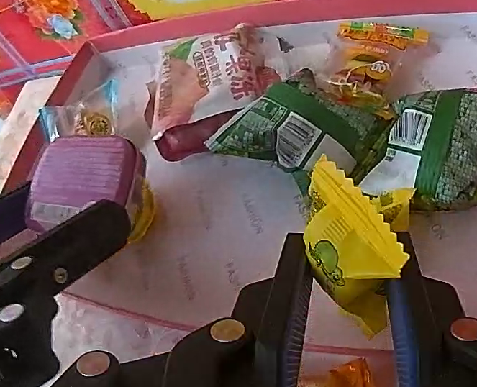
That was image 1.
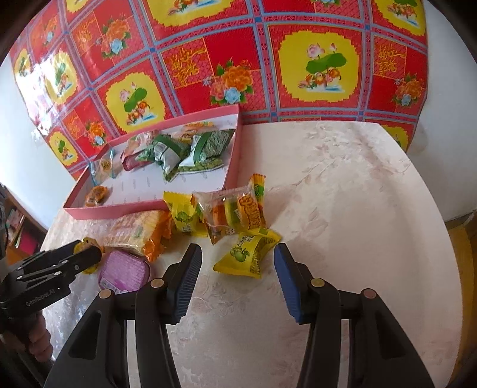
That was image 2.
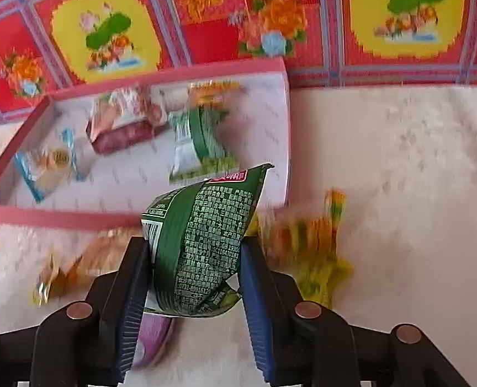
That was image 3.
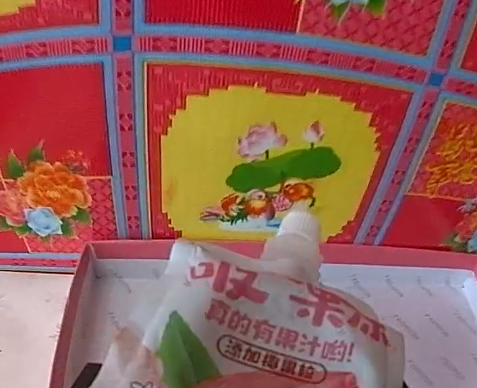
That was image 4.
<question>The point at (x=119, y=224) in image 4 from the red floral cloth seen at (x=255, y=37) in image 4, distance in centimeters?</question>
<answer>around 13.1 centimeters</answer>
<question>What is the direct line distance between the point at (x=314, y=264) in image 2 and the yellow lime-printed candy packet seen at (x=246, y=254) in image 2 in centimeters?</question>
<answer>around 5.0 centimeters</answer>
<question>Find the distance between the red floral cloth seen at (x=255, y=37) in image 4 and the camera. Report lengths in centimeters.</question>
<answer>around 17.0 centimeters</answer>
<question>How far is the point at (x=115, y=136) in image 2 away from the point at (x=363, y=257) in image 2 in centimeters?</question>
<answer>around 41.6 centimeters</answer>
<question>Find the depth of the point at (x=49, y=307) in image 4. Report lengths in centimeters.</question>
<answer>around 23.3 centimeters</answer>
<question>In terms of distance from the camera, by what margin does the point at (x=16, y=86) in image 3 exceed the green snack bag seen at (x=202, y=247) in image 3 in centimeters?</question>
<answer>around 22.9 centimeters</answer>
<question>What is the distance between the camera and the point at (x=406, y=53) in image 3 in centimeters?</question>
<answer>around 27.5 centimeters</answer>
